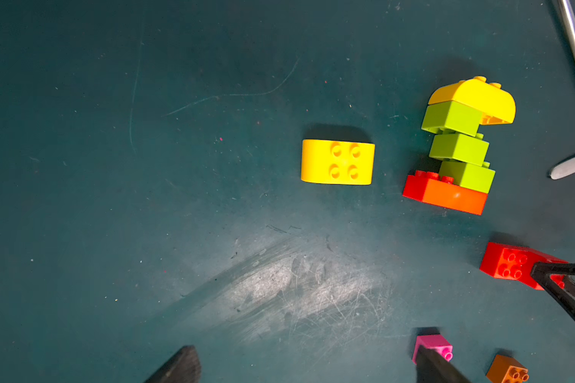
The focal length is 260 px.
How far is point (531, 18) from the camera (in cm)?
23.4
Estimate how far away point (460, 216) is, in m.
0.267
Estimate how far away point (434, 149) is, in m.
0.238
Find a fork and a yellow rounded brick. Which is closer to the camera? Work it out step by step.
Fork: pixel (563, 168), depth ≈ 27.8 cm
Yellow rounded brick: pixel (334, 162), depth ≈ 20.5 cm
Compare the depths: 20.5 < 27.8
Closer to the camera: yellow rounded brick
